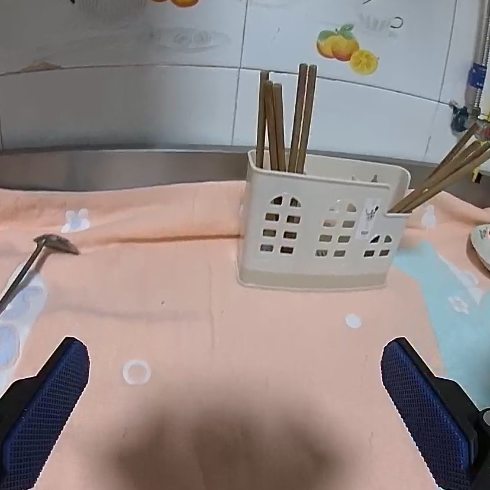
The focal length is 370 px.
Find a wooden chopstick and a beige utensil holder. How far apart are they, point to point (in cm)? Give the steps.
Wooden chopstick: pixel (302, 70), depth ≈ 28.0 cm
Beige utensil holder: pixel (318, 231), depth ≈ 37.9 cm
Offset across the image ≈ 13.7 cm
Depth offset = 37.9 − 28.0 = 9.9 cm
Distance = √(offset across the image² + depth offset²) = √(13.7² + 9.9²) = 16.9 cm
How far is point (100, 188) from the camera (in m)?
0.459
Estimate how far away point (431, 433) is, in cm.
7.2
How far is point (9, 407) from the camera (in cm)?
6.9
